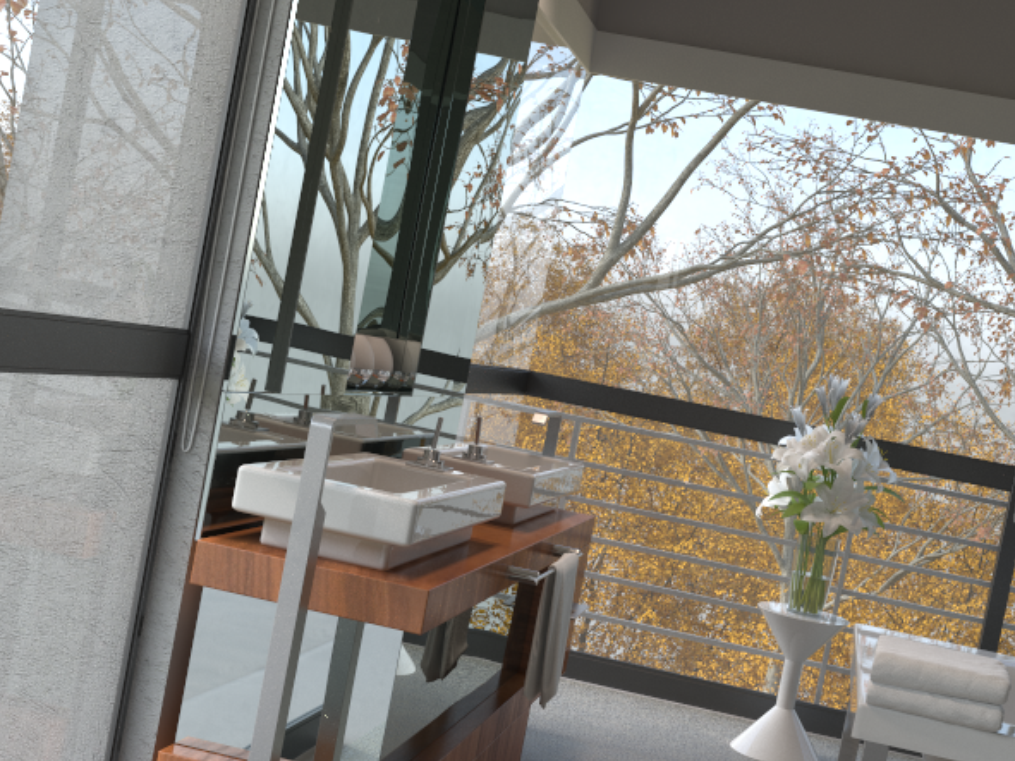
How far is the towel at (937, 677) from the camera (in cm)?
365.1
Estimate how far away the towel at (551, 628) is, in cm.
373.5
